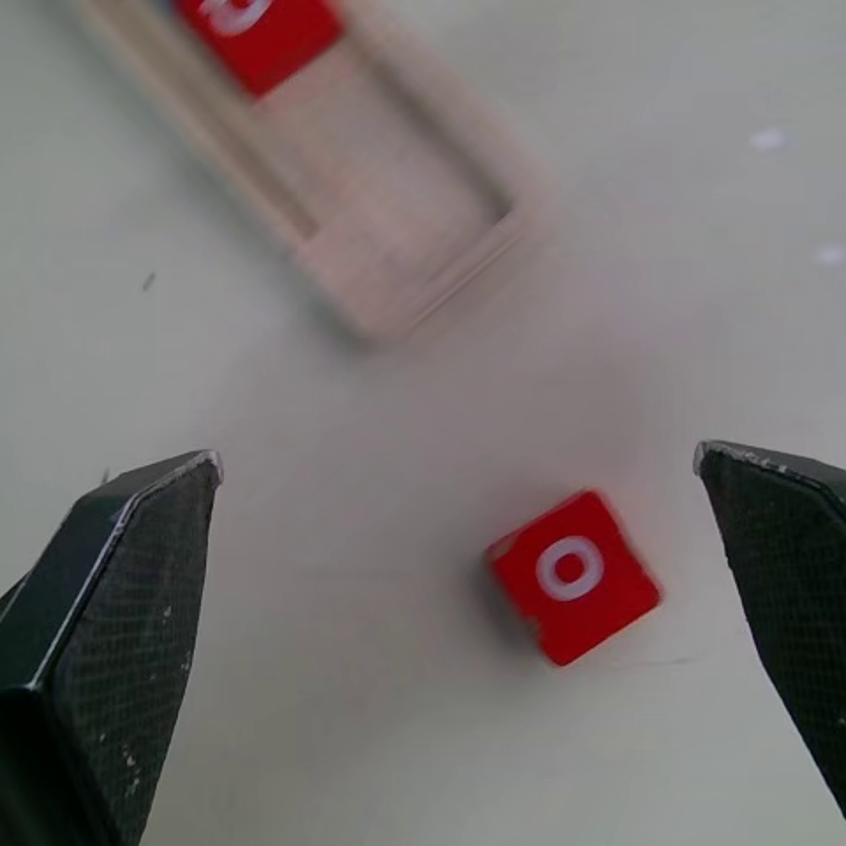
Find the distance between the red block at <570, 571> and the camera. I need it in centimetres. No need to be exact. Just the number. 15
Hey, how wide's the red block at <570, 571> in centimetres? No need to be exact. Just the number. 3
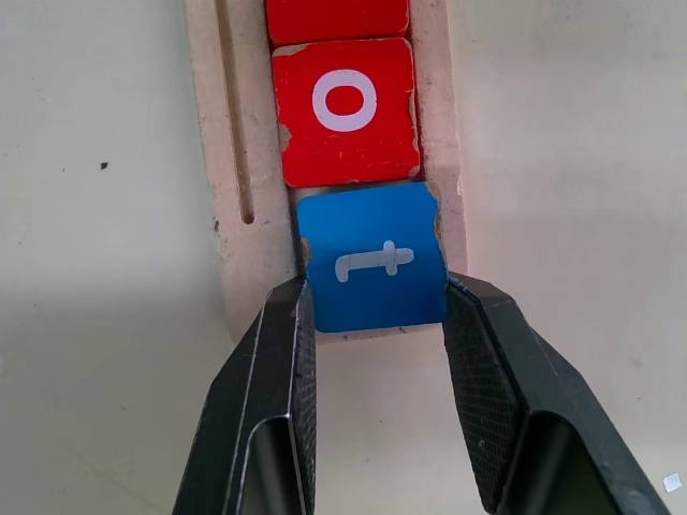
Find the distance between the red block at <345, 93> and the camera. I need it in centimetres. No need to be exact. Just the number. 9
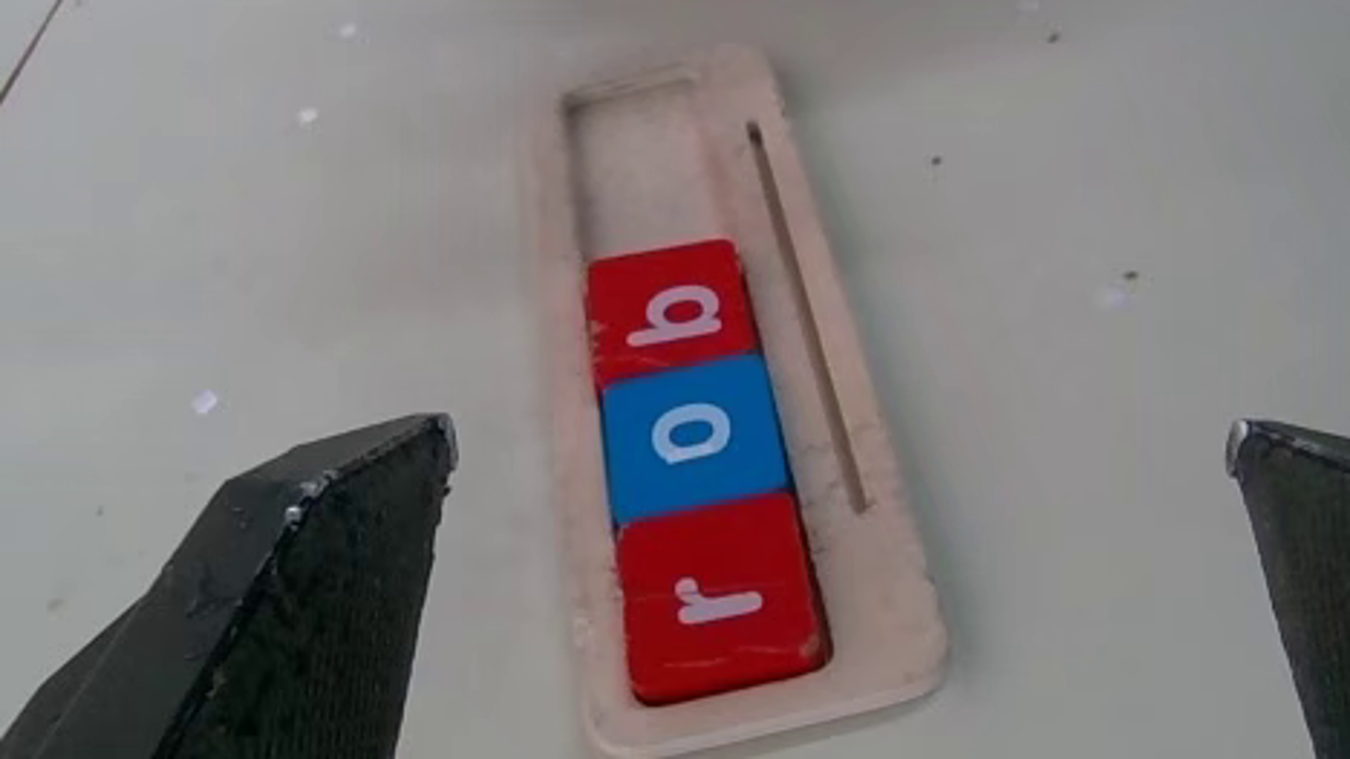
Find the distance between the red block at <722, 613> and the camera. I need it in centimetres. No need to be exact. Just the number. 17
